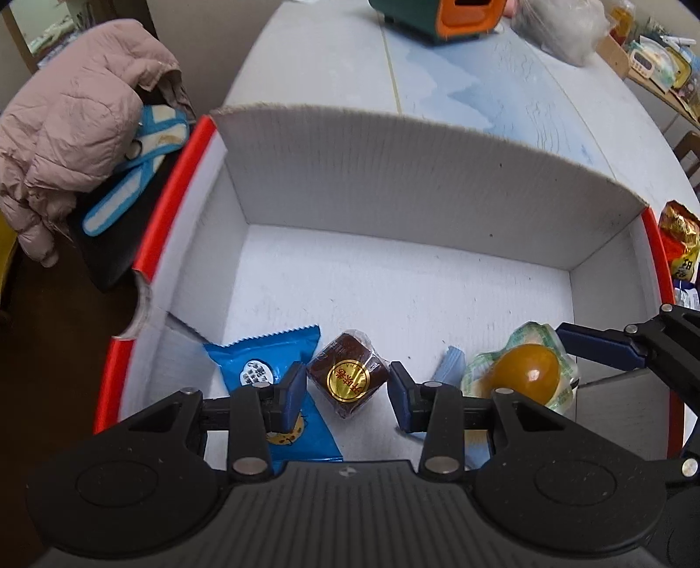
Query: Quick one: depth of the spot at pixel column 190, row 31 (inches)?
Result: 26.2
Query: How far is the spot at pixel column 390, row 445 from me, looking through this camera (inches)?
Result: 7.2
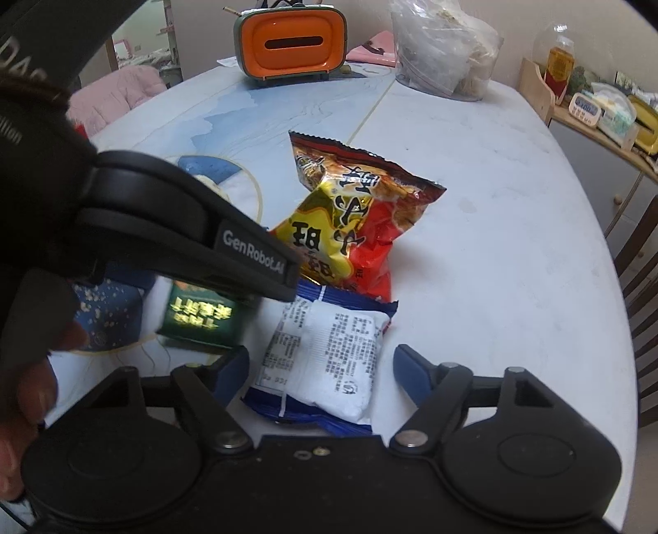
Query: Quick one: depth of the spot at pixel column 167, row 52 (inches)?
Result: 96.1
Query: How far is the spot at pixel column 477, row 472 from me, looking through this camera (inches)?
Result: 1.7
